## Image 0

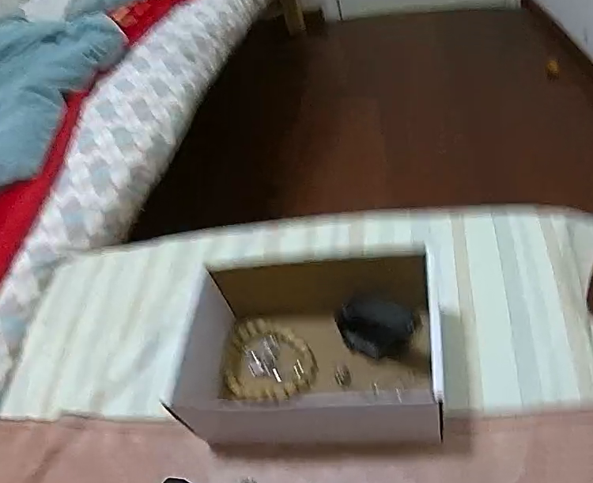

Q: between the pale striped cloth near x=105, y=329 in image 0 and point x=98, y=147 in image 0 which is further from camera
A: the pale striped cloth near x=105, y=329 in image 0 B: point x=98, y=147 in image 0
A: B
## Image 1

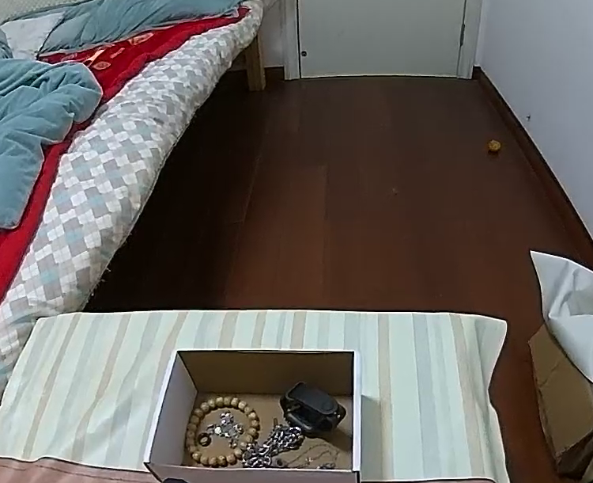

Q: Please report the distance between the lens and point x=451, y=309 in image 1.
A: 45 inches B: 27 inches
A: A
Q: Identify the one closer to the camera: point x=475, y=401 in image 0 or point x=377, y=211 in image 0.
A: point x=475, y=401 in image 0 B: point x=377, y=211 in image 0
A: A
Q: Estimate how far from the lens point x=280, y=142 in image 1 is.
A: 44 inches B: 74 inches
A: B
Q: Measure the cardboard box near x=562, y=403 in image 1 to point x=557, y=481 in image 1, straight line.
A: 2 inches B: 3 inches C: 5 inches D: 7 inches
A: D
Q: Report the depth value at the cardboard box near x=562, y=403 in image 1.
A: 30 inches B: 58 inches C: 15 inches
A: A
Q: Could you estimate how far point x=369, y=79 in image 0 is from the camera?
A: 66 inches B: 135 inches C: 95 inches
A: A
